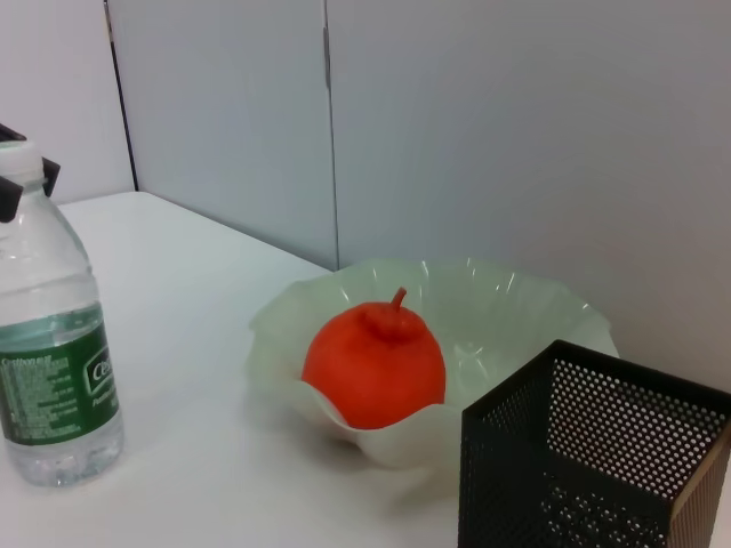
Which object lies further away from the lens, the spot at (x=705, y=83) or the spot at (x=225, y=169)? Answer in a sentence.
Between the spot at (x=705, y=83) and the spot at (x=225, y=169), the one lying at greater depth is the spot at (x=225, y=169).
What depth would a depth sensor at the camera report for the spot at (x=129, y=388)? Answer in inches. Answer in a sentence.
Along the camera's viewing axis, the spot at (x=129, y=388) is 18.2 inches out.
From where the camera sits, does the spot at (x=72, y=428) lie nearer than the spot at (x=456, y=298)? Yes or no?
Yes
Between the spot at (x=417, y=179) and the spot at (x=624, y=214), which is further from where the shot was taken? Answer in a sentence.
Comparing the spot at (x=417, y=179) and the spot at (x=624, y=214), the more distant object is the spot at (x=417, y=179).
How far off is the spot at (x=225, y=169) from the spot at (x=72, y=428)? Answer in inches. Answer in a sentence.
The straight-line distance between the spot at (x=72, y=428) and the spot at (x=225, y=169) is 17.7 inches.
